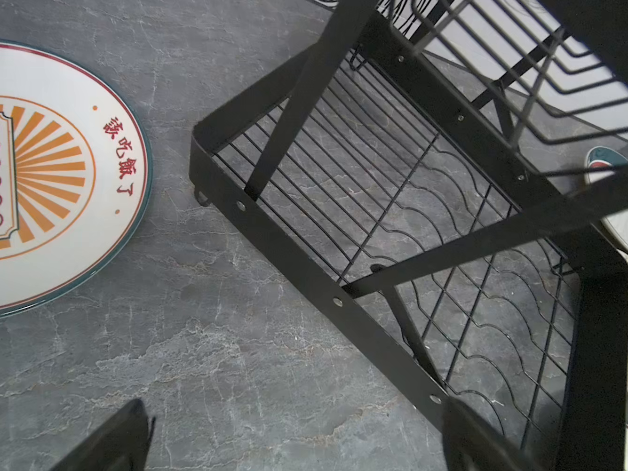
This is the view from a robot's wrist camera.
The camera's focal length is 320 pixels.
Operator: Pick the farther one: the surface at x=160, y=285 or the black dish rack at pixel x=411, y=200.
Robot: The black dish rack at pixel x=411, y=200.
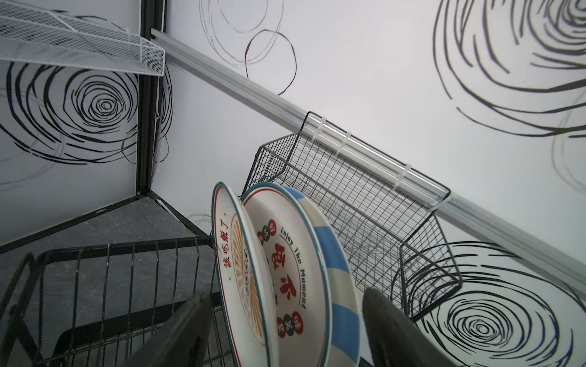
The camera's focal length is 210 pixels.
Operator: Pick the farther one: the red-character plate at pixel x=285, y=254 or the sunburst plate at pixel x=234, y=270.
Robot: The sunburst plate.
